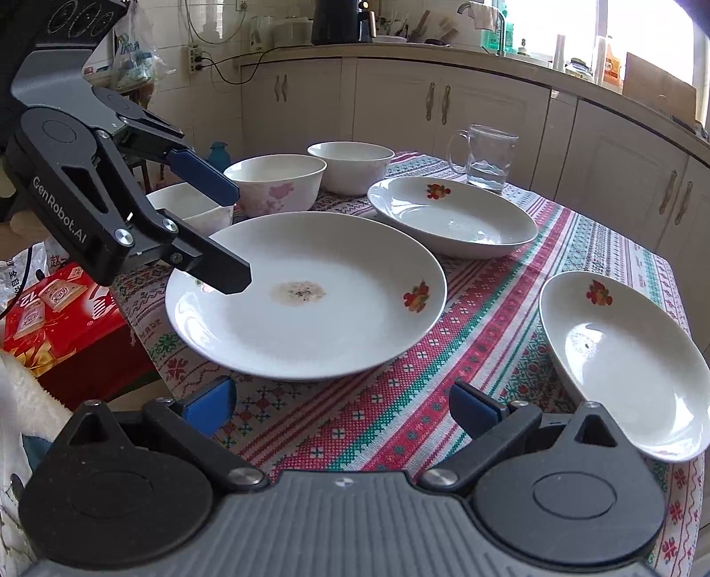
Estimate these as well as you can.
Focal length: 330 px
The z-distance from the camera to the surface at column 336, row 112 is 124.0 cm.
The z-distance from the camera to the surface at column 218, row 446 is 6.7 cm.
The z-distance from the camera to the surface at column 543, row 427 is 7.7 cm.
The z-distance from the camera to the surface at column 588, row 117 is 63.3 cm.
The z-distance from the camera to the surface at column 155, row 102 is 122.7 cm.
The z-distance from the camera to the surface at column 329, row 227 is 27.6 cm.
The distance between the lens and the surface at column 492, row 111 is 83.6 cm.
